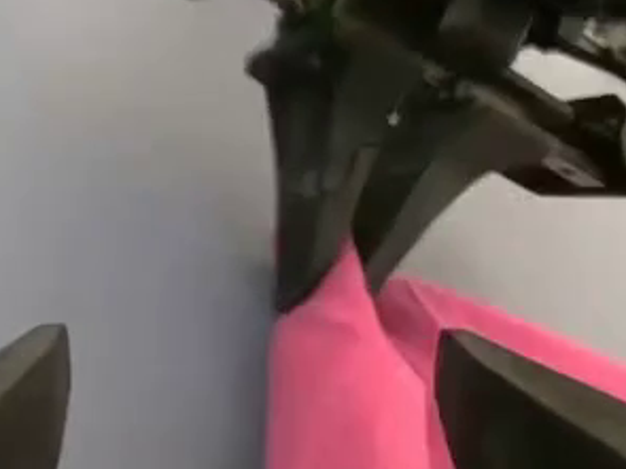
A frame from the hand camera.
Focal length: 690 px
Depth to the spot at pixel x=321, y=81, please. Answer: 198 mm
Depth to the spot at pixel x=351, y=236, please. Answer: 206 mm
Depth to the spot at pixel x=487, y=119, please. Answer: 212 mm
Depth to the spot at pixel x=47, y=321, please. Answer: 165 mm
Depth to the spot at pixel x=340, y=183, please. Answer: 200 mm
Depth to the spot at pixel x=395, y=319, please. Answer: 238 mm
